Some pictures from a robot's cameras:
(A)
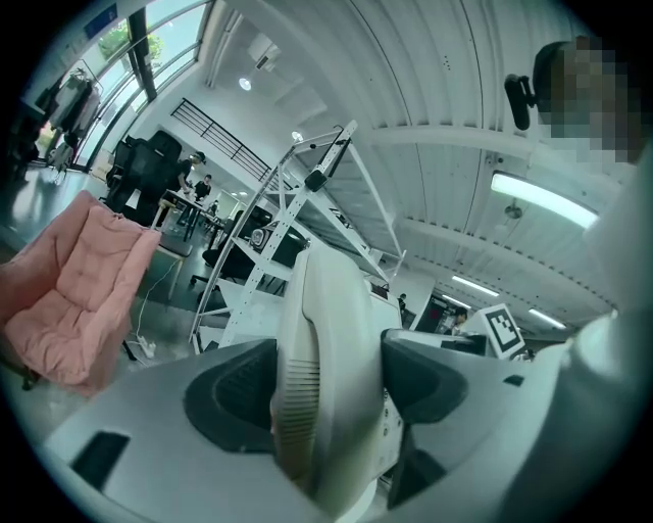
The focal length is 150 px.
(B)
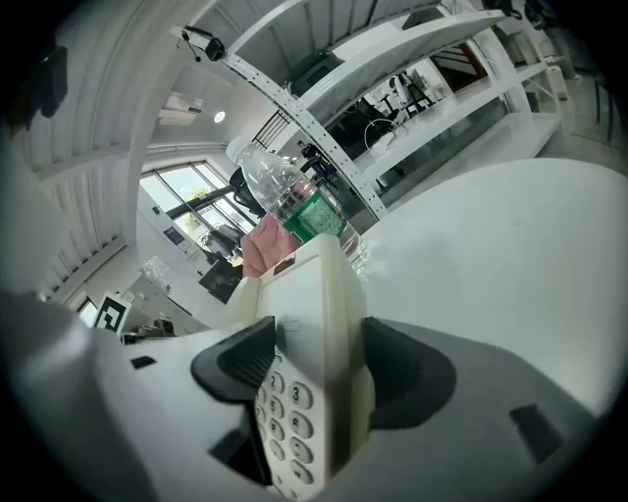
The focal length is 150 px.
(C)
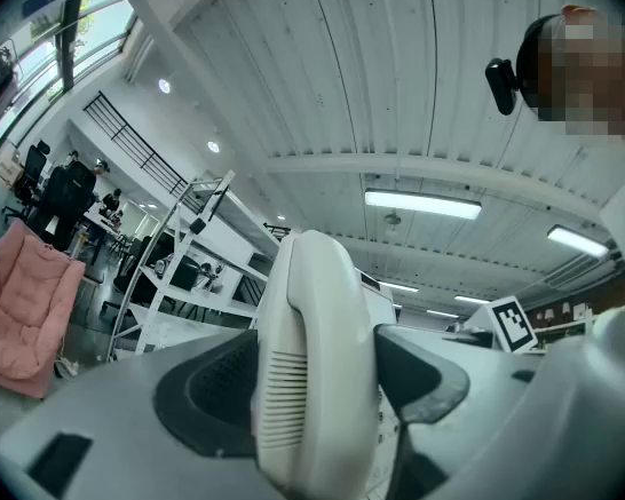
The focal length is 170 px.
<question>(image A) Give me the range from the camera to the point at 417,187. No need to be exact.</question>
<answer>2.0 m.</answer>
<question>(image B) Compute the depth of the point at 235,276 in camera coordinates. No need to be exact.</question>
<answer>3.2 m.</answer>
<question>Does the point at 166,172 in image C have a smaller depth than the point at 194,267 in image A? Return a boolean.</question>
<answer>False</answer>
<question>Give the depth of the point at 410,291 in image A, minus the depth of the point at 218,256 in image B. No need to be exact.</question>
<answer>1.8 m.</answer>
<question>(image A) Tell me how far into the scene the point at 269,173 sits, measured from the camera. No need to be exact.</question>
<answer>1.1 m.</answer>
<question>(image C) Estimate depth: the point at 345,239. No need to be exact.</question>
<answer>3.5 m.</answer>
